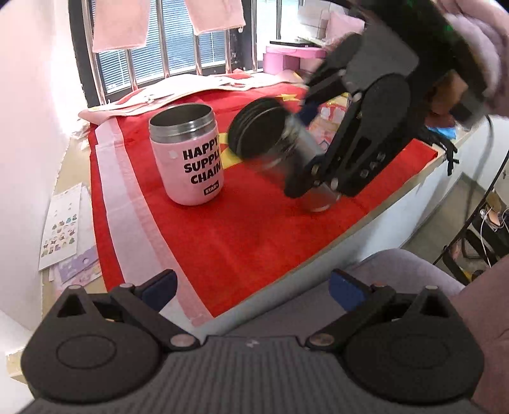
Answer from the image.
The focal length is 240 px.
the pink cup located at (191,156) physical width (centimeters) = 7.7
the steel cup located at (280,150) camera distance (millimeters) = 186
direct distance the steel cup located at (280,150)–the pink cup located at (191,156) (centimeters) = 10.8
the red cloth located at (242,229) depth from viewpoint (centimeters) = 27.3
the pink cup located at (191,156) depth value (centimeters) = 24.7
